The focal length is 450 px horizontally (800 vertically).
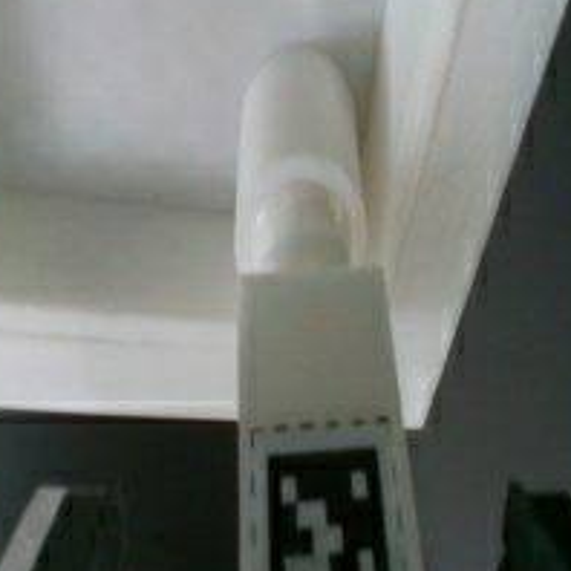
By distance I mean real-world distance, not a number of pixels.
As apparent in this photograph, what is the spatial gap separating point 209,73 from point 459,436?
151mm

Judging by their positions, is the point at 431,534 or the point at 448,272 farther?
the point at 431,534

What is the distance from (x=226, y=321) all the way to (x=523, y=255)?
0.345 ft

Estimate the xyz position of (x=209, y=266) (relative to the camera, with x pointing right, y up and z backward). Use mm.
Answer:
(-23, 3, -135)

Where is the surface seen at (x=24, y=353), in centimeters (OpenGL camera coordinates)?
(-7.4, -1.1, -12.9)

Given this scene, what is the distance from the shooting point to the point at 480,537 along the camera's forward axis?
253 millimetres

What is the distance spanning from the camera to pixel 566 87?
0.431 ft

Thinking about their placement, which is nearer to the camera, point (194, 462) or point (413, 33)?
point (413, 33)

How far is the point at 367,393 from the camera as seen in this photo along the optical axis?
0.287ft

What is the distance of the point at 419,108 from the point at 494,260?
7.8 centimetres

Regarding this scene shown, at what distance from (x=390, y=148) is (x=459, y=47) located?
0.02 meters

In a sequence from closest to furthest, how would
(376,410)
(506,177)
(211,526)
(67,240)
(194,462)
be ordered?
(376,410) < (506,177) < (67,240) < (194,462) < (211,526)

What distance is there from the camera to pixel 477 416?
0.664ft

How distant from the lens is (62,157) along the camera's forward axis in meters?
0.13

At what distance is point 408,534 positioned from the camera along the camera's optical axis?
80mm

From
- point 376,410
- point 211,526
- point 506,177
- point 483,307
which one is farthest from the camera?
point 211,526

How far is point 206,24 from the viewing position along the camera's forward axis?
11.6cm

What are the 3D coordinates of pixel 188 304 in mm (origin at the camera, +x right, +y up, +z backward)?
(-27, -3, -129)

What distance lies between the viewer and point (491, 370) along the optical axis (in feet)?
0.62

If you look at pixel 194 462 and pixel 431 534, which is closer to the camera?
pixel 194 462

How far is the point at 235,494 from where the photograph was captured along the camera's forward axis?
0.23 m

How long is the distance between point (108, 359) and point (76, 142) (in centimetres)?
3.6

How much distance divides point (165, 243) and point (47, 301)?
0.03 metres
